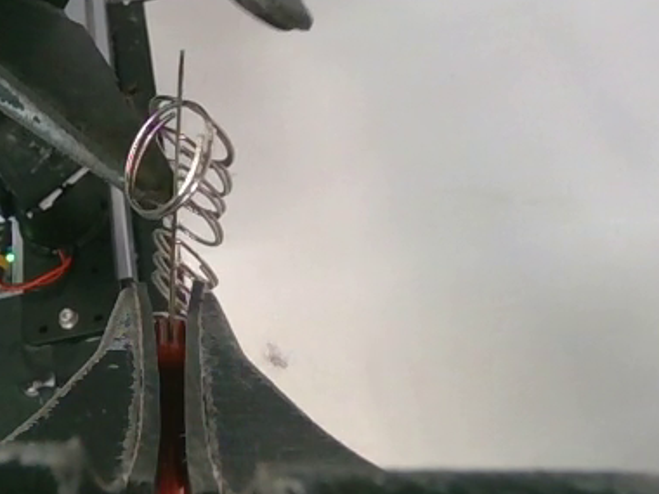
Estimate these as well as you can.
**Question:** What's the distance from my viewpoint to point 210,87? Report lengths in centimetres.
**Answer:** Its depth is about 62.9 centimetres.

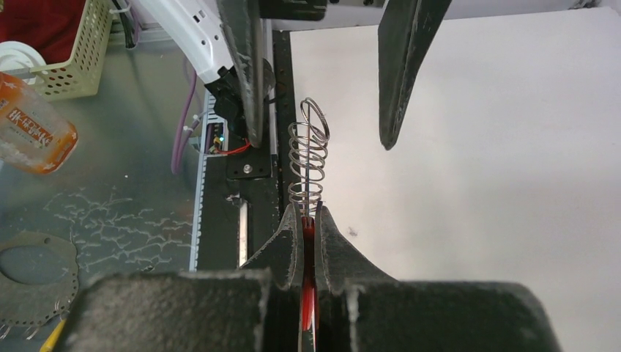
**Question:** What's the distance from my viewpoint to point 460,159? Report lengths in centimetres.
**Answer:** Its depth is about 51.4 centimetres.

